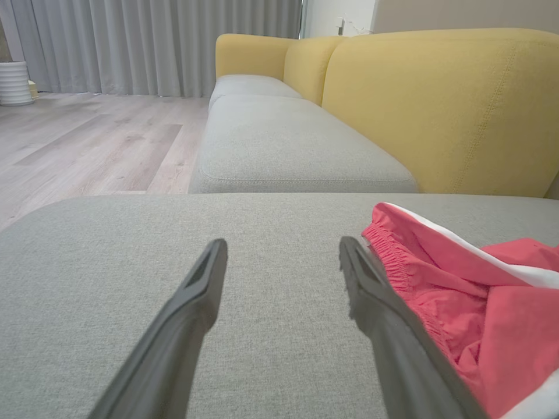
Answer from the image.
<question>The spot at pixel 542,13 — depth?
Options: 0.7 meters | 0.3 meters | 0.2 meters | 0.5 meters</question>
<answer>0.7 meters</answer>
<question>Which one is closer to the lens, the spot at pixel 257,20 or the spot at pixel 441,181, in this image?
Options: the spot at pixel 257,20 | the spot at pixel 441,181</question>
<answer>the spot at pixel 441,181</answer>
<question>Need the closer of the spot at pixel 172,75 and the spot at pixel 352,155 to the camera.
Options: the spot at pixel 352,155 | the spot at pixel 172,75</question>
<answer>the spot at pixel 352,155</answer>
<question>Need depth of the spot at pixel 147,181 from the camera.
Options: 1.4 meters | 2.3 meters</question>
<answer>1.4 meters</answer>
